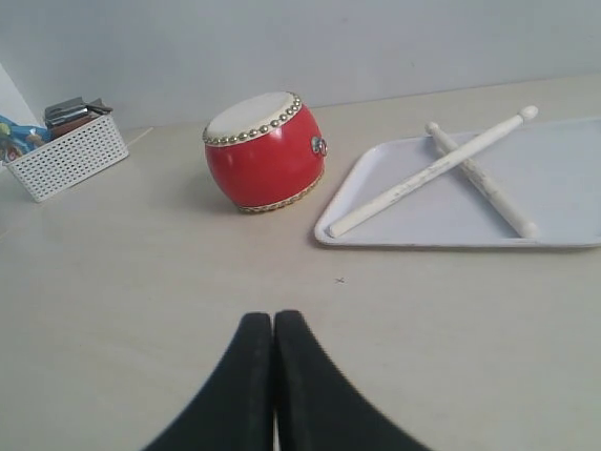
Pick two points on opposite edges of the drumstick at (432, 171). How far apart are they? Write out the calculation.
Actual span ≈ 23.1 cm
Edge pixels: (329, 233), (537, 109)
Span in the image = sqrt((537 - 329)^2 + (233 - 109)^2) = 242 px
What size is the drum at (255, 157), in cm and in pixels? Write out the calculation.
Actual span ≈ 13.4 cm
Edge pixels: (214, 178), (317, 127)
Span in the image = sqrt((317 - 214)^2 + (178 - 127)^2) = 115 px
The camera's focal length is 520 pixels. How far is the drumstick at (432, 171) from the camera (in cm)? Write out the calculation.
Depth = focal length * actual span / span in the image = 520 * 23.1 / 242 = 49.6 cm
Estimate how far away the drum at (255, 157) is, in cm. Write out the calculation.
Depth = focal length * actual span / span in the image = 520 * 13.4 / 115 = 60.6 cm
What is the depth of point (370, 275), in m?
0.450
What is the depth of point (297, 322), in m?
0.108
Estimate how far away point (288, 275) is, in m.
0.496
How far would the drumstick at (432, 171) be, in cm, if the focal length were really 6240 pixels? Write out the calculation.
Depth = focal length * actual span / span in the image = 6240 * 23.1 / 242 = 595.6 cm
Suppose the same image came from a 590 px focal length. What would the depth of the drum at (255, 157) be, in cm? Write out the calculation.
Depth = focal length * actual span / span in the image = 590 * 13.4 / 115 = 68.7 cm
